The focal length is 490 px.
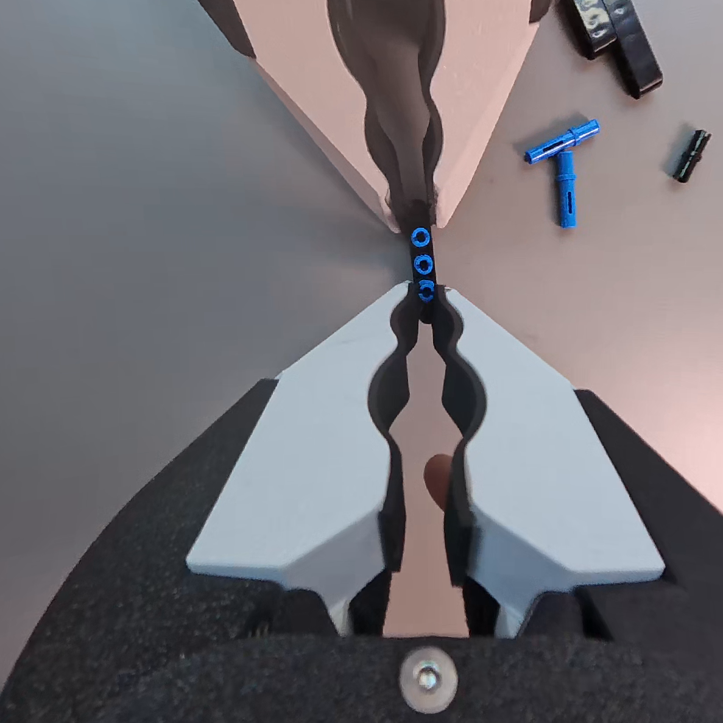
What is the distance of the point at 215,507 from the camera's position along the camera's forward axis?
0.250 feet

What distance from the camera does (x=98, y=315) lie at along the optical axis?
17.6 cm

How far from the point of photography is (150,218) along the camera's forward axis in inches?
6.57

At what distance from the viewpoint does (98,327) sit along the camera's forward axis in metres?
0.18

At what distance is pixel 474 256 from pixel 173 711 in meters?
0.14

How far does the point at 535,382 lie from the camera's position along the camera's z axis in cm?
9.2

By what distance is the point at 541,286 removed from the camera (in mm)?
159

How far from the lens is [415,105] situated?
5.90 inches

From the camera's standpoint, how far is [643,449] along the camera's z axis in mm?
76

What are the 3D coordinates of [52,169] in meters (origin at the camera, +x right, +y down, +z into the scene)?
(-0.094, -0.061, 0.166)

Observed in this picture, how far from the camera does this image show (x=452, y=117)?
0.11m

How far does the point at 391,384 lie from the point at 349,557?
3.9cm

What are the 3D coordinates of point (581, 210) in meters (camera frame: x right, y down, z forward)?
(0.074, -0.051, 0.151)

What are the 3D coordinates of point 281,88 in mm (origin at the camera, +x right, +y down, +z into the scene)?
(-17, -63, 113)
